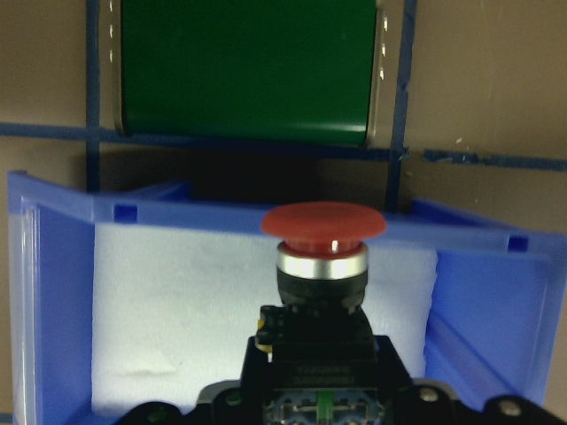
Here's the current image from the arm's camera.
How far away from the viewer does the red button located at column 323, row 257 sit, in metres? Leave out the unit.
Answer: 0.124
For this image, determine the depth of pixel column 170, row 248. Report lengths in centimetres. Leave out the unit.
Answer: 30.3
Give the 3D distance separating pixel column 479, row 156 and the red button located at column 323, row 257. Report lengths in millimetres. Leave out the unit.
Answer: 266
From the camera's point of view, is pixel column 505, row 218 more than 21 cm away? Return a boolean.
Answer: true
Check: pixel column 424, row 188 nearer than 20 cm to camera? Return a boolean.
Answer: false
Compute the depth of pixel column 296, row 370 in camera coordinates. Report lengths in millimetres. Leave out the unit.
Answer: 124
